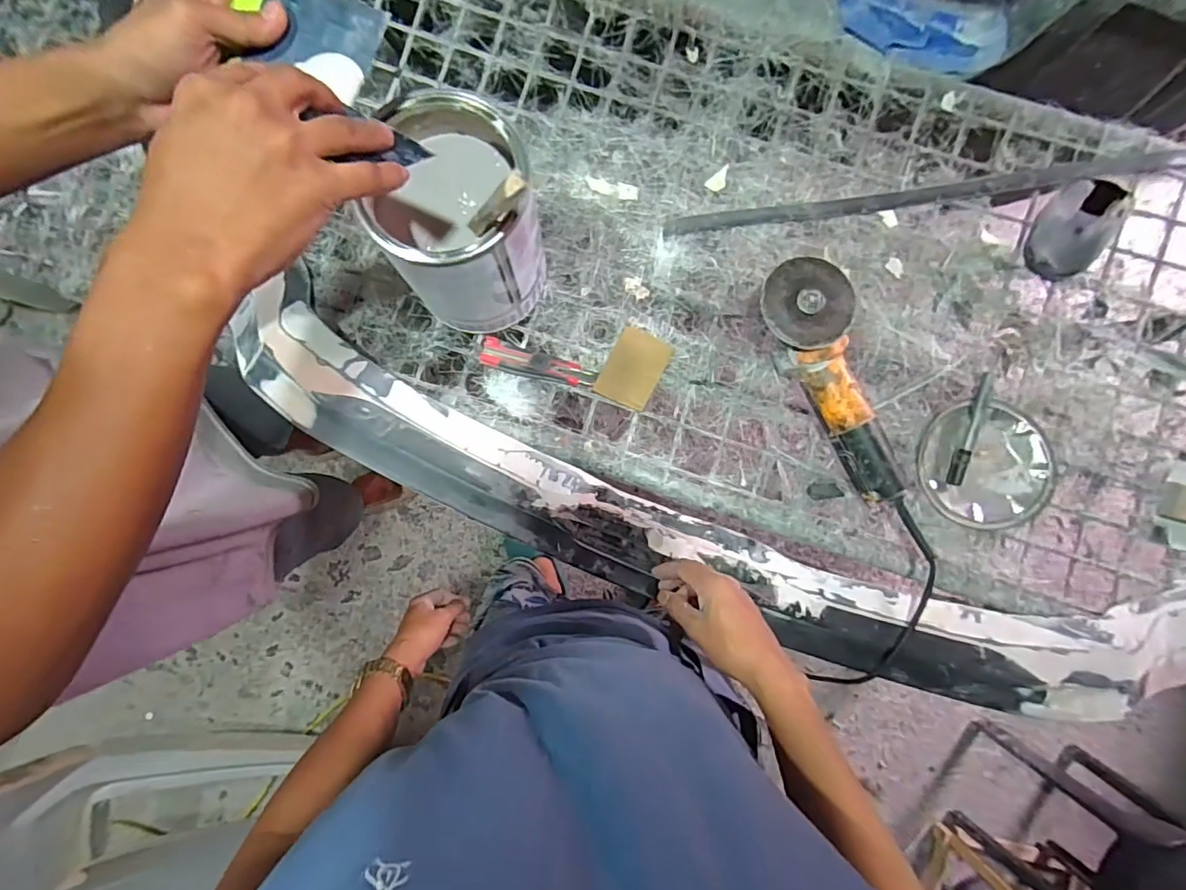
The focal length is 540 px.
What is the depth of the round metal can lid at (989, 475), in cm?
64.6
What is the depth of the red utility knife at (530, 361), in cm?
66.9
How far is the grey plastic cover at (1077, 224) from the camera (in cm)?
63.9
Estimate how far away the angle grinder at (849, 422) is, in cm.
62.5
